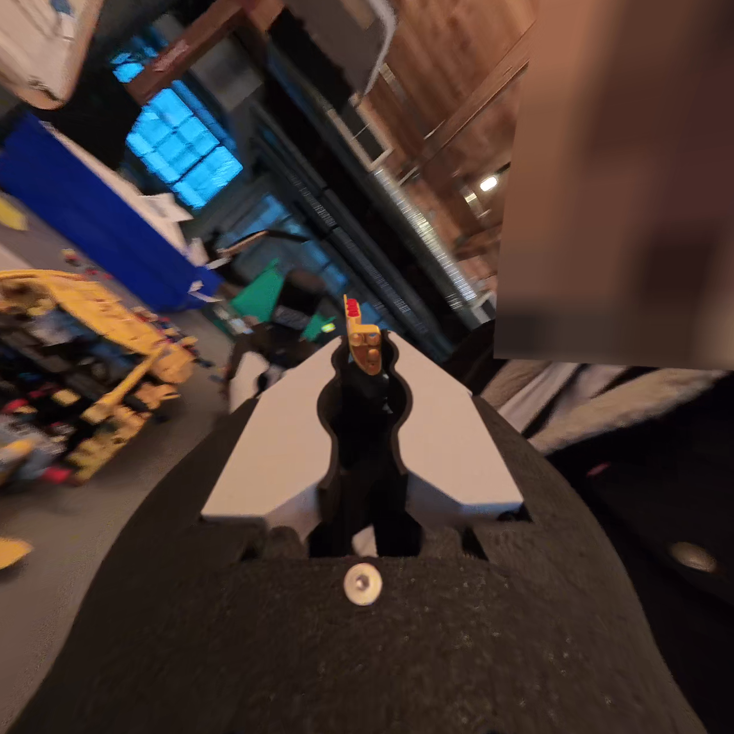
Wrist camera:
The photo places pixel (429, 384) at a depth of 10.0 cm.
The photo places pixel (430, 466) at a depth of 7.3 cm.
The photo places pixel (163, 283) at a depth of 50.2 cm.
